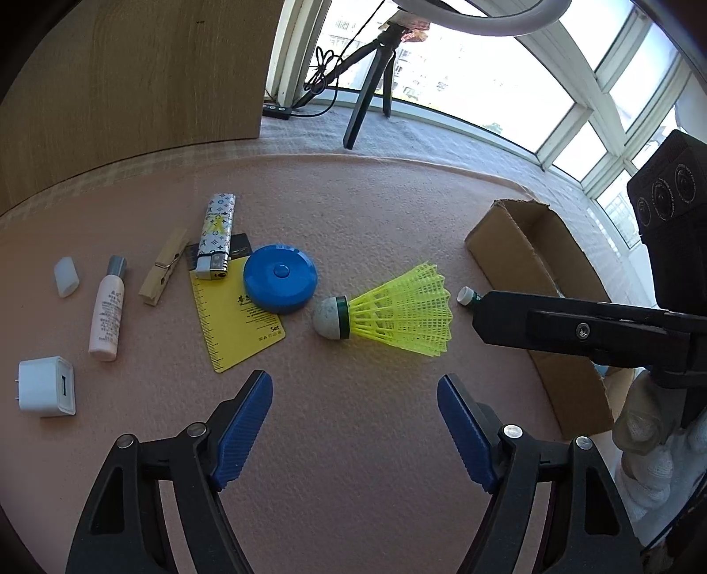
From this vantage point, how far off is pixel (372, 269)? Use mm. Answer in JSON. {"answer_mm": 215}
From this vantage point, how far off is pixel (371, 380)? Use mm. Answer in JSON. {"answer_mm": 170}
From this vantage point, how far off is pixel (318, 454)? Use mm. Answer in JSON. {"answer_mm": 136}
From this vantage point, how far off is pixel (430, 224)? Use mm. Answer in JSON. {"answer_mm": 272}
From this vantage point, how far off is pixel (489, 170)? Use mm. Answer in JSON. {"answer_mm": 450}
